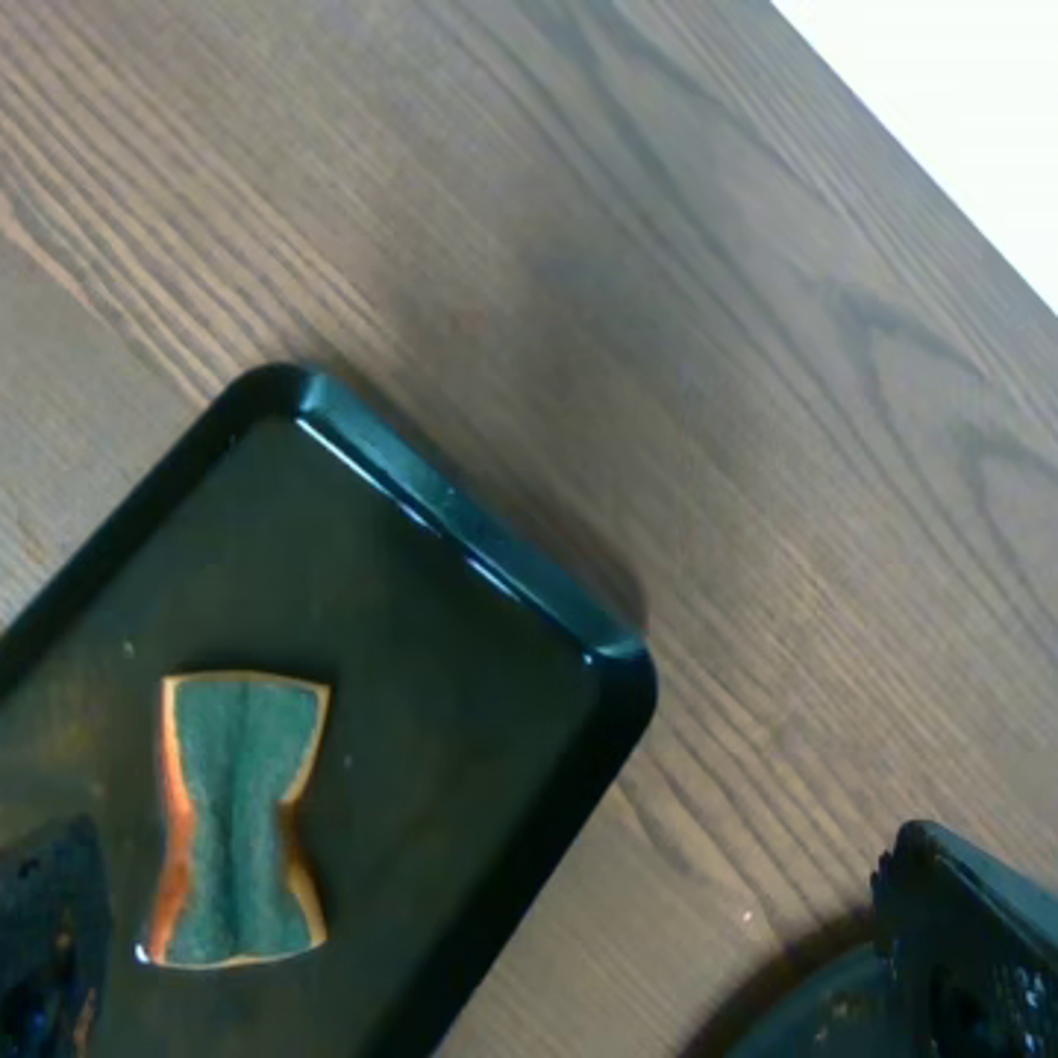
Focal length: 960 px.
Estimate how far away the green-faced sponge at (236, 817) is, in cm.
30.3
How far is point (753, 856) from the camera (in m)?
0.391
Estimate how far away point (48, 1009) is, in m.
0.087
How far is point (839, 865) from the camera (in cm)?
40.2
